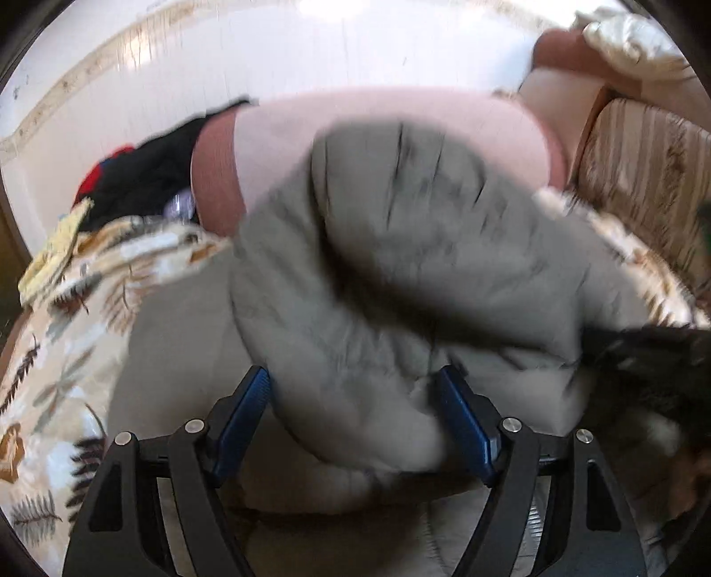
From the camera, how far is the spot at pixel (341, 372) in mm? Roughly is fine. Just the number. 111
how far is the spot at pixel (454, 75) from the spot at pixel (248, 123) in real life
(Unit: mm) Roughly is fine. Just the number. 586
Is it more than 700 mm from the camera to the spot at pixel (177, 195)? No
Depth reading at the spot at pixel (347, 436) in mm? Roughly is fine. Just the number. 94
Given 240 mm, is the spot at pixel (454, 75) nearer the camera than that? No
